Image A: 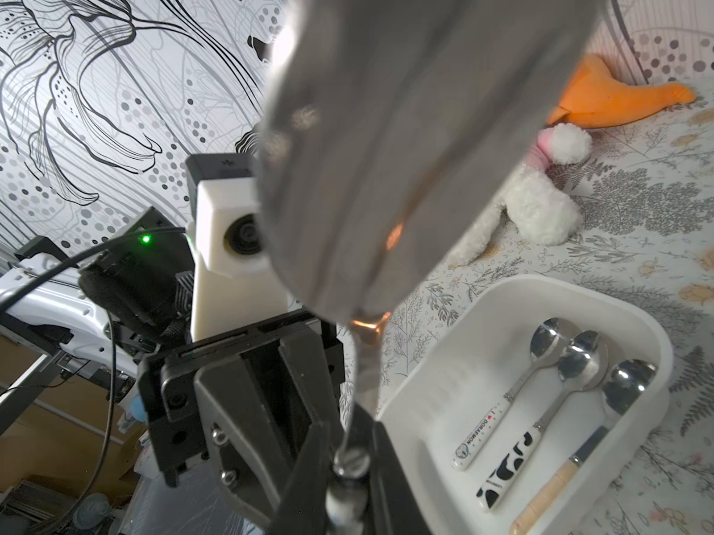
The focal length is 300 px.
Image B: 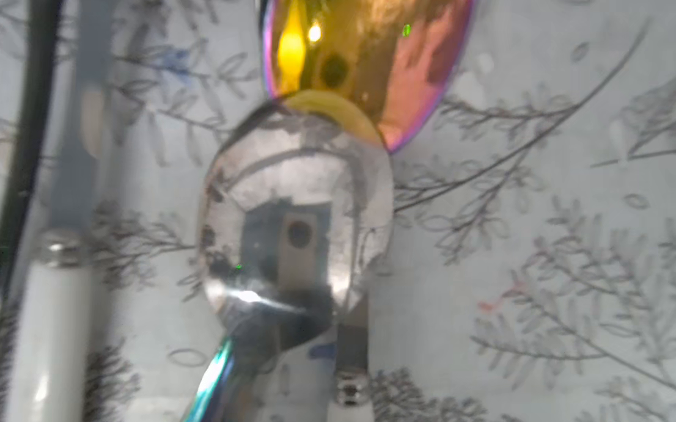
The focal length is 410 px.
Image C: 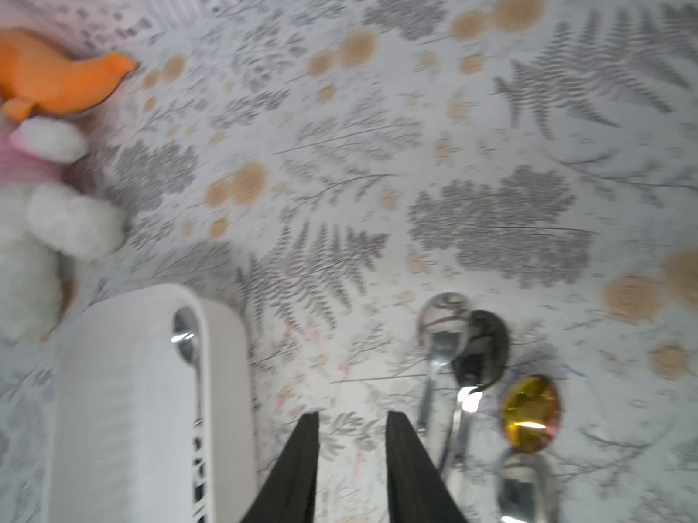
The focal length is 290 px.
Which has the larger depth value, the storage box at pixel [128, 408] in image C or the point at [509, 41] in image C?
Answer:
The storage box at pixel [128, 408] in image C is further.
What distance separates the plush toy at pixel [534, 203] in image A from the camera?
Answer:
394 mm from the camera.
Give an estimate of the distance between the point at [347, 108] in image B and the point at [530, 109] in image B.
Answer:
41 mm or so.
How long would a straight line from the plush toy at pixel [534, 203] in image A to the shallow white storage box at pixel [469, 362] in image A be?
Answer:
roughly 208 mm
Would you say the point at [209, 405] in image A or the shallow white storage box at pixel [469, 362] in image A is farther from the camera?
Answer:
It's the shallow white storage box at pixel [469, 362] in image A.
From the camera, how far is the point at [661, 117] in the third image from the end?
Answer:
Roughly 421 mm from the viewpoint.
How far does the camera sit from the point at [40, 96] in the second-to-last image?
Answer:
I'd estimate 83 mm.
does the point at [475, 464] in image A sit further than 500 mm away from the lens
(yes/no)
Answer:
no
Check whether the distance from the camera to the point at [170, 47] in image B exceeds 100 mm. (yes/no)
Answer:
no
